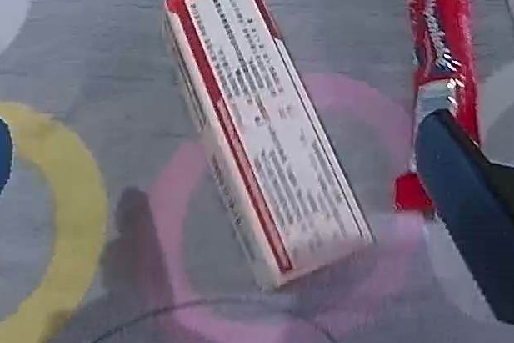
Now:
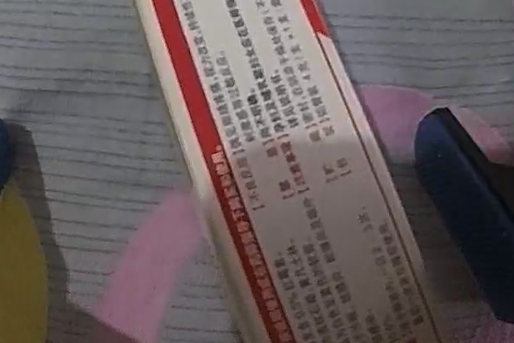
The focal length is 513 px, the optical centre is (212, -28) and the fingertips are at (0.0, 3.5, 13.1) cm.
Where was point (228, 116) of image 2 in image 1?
[225, 82]
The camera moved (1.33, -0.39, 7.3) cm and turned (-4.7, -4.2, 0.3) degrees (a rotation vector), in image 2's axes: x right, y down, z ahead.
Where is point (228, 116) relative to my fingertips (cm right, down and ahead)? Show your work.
In image 1: (225, 82)
Lens distortion: small
Without the rotation = (225, 82) rotated by (4.7, 4.2, -0.3) degrees = (263, 39)
Disparity in y = 39 - 116 = -77 px
Pixels from centre = 39 - (-28) = 67 px
Depth = (focal length * move down - pixels from centre * move ahead) / disparity = (513 * (-0.39) - 67 * 7.3) / (-77) = (-200.07 - 489.1) / (-77) = -689.17 / (-77) = 9.0 cm
Right of the camera = (x - centre x) * depth / focal length = (228 - 212) * 9.0 / 513 = 0.3 cm
Down from the camera = (y - centre y) * depth / focal length = (116 - (-28)) * 9.0 / 513 = 2.5 cm
From the fingertips = (right, down, depth) - fingertips = (0.3, 2.5, 9.0) - (0.0, 3.5, 13.1) = (0.3, -1.0, -4.1) cm
If I closed now, would that point be between the fingertips? no
